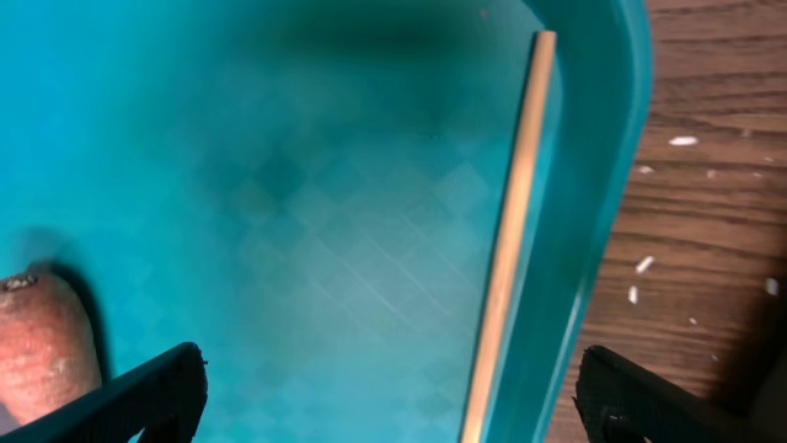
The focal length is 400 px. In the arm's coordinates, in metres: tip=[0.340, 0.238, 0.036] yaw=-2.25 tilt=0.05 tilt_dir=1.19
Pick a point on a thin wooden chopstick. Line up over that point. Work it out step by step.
Thin wooden chopstick: at (529, 133)
Spot straight below the gripper: (395, 274)
Offset right in the picture: about 0.036 m
Offset up in the picture: about 0.047 m
Picture right, in the arm's axes = (cos(yaw), sin(yaw)) = (cos(-2.25), sin(-2.25)) = (-0.628, -0.778)
Picture up, in the arm's axes = (-sin(yaw), cos(yaw)) = (0.778, -0.628)
Move = offset right * picture right + offset up * picture up = 0.036 * (-0.628, -0.778) + 0.047 * (0.778, -0.628) = (0.014, -0.058) m
Target = tip + move = (0.340, 0.238) + (0.014, -0.058) = (0.354, 0.180) m
Distance to move = sqrt(0.014^2 + (-0.058)^2) = 0.060 m
Already lined up (within 0.02 m)? 0.060 >= 0.02, so no
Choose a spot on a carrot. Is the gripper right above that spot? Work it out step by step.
Carrot: at (51, 374)
Spot straight below the gripper: (395, 274)
Offset right in the picture: about -0.110 m
Offset up in the picture: about -0.029 m
Picture right, in the arm's axes = (cos(yaw), sin(yaw)) = (cos(-2.25), sin(-2.25)) = (-0.628, -0.778)
Picture up, in the arm's axes = (-sin(yaw), cos(yaw)) = (0.778, -0.628)
Move = offset right * picture right + offset up * picture up = -0.110 * (-0.628, -0.778) + (-0.029) * (0.778, -0.628) = (0.047, 0.104) m
Target = tip + move = (0.340, 0.238) + (0.047, 0.104) = (0.387, 0.342) m
Distance to move = sqrt(0.047^2 + 0.104^2) = 0.114 m
Lined up (within 0.02 m)? 0.114 >= 0.02, so no
